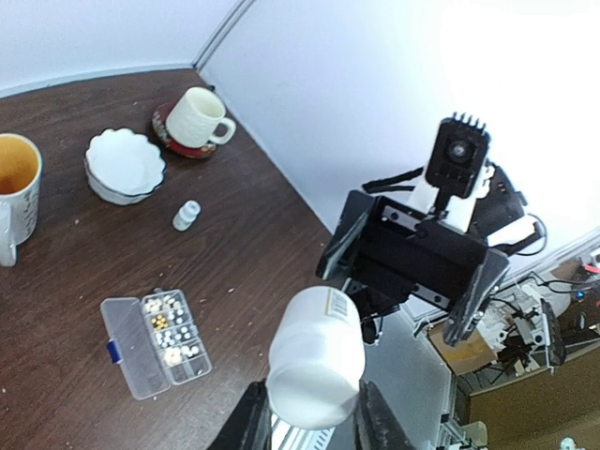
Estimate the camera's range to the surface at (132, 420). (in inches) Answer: The camera is 11.8 in from the surface at (132, 420).
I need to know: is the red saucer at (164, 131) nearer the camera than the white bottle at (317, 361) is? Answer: No.
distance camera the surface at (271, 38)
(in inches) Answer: Its depth is about 28.1 in.
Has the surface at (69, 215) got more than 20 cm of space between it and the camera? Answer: Yes.
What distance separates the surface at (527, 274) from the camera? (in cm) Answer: Approximately 69.3 cm.
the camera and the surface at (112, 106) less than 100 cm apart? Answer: Yes.
